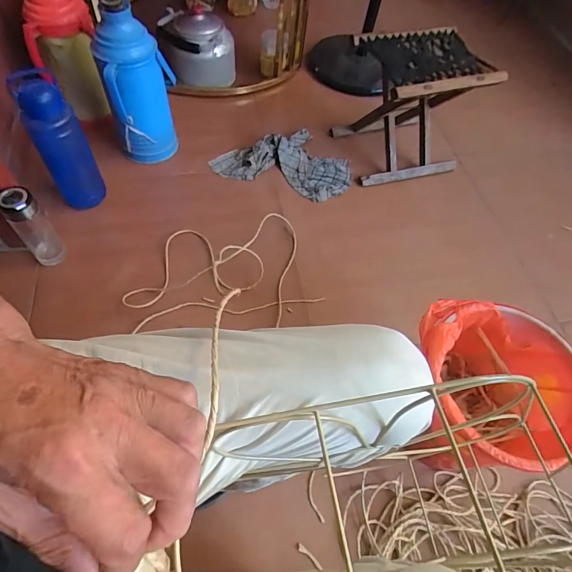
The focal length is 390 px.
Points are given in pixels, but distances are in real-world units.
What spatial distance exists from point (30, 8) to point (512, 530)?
147.8 centimetres

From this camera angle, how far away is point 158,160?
1096 millimetres

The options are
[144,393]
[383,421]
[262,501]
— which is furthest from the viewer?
[262,501]

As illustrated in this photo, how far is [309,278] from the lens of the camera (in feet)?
3.118

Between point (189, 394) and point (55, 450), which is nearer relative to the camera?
point (55, 450)

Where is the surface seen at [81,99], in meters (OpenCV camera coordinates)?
(-0.554, -0.503, 1.049)

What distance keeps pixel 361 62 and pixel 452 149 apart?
48.4 cm

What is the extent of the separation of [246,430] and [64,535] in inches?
5.72

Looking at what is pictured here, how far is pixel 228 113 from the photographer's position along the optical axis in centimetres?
127.3

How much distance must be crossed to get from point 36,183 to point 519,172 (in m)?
1.380

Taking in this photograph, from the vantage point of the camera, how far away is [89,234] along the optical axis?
3.290ft

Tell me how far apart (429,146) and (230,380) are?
109.0 cm

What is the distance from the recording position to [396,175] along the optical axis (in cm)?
113.7

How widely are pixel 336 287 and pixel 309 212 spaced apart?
0.222 m

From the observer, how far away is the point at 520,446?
1.975 ft

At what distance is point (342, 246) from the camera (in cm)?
101.3

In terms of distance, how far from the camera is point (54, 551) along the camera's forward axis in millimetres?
184

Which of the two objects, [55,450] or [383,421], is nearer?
[55,450]

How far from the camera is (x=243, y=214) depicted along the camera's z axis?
3.283 ft

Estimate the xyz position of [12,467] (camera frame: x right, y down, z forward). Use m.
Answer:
(-0.118, 0.078, 0.167)

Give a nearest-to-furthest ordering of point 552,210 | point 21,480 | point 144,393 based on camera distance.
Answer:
point 21,480
point 144,393
point 552,210

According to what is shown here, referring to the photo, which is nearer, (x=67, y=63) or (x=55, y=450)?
(x=55, y=450)

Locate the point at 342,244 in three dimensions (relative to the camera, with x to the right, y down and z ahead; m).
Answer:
(0.148, -0.108, 1.015)
